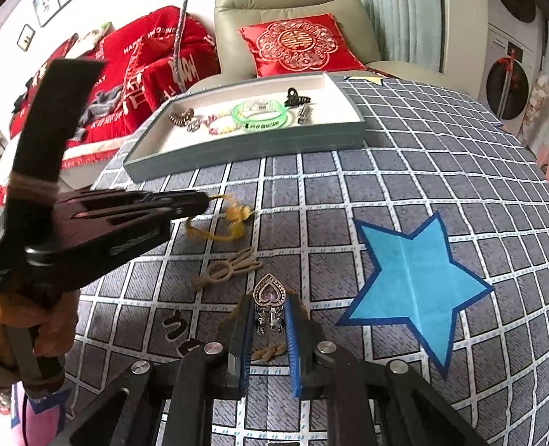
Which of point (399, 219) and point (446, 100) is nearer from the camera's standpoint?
point (399, 219)

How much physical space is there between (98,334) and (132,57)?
1.189 m

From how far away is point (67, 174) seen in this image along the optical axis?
1031 millimetres

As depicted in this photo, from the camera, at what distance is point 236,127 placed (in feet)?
1.010

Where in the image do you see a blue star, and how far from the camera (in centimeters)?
(409, 276), 15.1 centimeters

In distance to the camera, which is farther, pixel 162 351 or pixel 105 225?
pixel 162 351

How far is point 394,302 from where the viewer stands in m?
0.142

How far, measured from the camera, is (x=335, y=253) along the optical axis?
0.569ft

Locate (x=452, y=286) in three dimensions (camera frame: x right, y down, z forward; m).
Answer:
(0.135, 0.045, 0.139)

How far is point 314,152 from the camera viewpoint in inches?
10.07

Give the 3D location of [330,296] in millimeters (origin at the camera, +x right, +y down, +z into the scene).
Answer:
(38, 49, 152)

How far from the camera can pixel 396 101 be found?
0.337 m

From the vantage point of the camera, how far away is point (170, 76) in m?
0.774

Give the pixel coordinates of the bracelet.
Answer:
(234,219)

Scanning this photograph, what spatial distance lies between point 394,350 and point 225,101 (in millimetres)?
443

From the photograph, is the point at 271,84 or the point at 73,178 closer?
the point at 271,84

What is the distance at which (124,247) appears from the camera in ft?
0.329

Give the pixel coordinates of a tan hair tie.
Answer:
(227, 270)

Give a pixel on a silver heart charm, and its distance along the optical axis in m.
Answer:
(269, 295), 0.125 m

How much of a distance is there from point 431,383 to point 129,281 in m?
0.251

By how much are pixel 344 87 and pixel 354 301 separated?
1.300 feet
